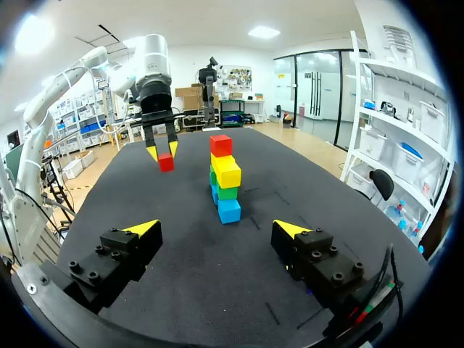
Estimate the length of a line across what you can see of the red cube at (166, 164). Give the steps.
True size ≈ 4.0 cm
Endpoints: (166, 153), (166, 172)
Apparent size = 172 − 153 = 19 px
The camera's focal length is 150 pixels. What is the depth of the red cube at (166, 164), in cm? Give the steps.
Distance = focal length × true size / apparent size = 150 × 4.0 / 19 = 31.6 cm
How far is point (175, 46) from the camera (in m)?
3.10
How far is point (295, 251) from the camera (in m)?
0.07
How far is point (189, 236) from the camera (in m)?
0.21
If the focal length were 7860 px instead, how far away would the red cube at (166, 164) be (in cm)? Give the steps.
Distance = focal length × true size / apparent size = 7860 × 4.0 / 19 = 1654.7 cm
